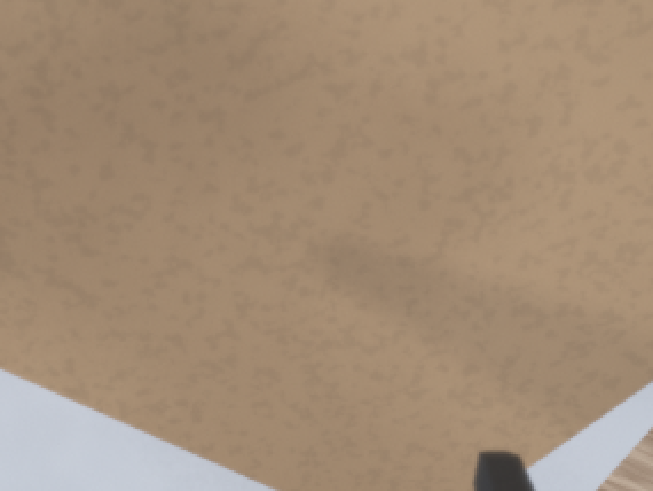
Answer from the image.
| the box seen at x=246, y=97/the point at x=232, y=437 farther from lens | The point at x=232, y=437. |
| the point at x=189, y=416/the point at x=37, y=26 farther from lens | The point at x=189, y=416. |
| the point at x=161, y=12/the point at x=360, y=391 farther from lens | The point at x=360, y=391. |
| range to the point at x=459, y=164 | 0.20 m. |
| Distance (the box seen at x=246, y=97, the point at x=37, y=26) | 0.03 m. |
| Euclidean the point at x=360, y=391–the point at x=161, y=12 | 0.09 m. |
